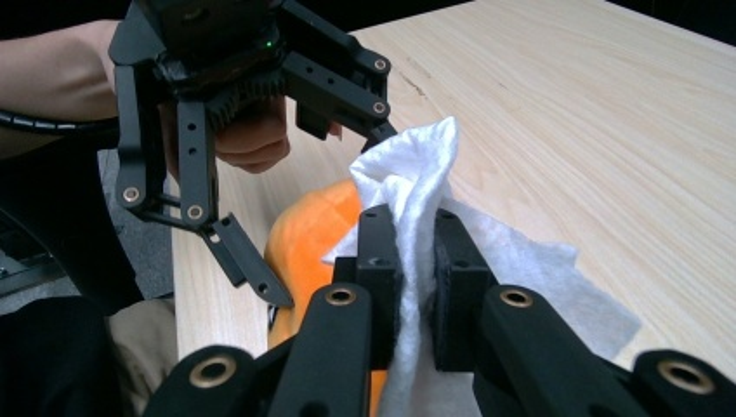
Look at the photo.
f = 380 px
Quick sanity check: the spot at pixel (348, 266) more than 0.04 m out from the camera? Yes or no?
yes

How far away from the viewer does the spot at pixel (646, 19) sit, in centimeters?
Roughly 47.3 cm from the viewpoint.

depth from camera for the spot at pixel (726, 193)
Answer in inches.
Depth: 10.7 in.

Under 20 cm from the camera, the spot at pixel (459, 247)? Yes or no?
yes

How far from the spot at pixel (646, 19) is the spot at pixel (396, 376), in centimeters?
59.3 cm

